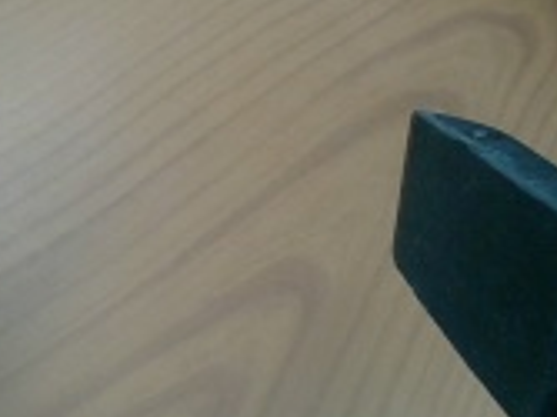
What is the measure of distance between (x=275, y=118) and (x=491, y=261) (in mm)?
119

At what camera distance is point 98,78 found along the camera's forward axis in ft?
0.581

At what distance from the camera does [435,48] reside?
0.264 metres

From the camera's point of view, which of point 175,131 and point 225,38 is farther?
point 225,38

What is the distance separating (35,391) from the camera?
0.136m

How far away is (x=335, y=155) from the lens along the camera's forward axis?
212 millimetres

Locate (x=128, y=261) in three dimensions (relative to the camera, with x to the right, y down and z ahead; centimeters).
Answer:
(-3.3, 1.2, 16.0)

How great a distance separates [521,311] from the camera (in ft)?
0.290

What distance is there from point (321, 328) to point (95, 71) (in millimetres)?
84

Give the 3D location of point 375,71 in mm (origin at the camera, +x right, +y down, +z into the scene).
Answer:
(29, -44, 240)

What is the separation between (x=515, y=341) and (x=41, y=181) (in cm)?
10.5

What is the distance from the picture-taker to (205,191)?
0.180 m

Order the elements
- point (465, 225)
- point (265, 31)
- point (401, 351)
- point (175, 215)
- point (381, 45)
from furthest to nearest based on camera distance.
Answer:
point (381, 45) → point (265, 31) → point (401, 351) → point (175, 215) → point (465, 225)

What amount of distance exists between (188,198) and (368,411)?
0.064 meters

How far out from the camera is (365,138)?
0.222 metres

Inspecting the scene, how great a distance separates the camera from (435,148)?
0.104m

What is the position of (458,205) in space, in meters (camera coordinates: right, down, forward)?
(0.022, -0.001, 0.100)

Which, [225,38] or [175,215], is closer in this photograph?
[175,215]

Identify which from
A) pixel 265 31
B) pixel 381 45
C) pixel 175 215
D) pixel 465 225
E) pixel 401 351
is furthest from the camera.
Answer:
pixel 381 45

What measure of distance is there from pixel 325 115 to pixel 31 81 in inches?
3.48

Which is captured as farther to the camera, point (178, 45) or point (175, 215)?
point (178, 45)

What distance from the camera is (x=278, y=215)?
190 millimetres
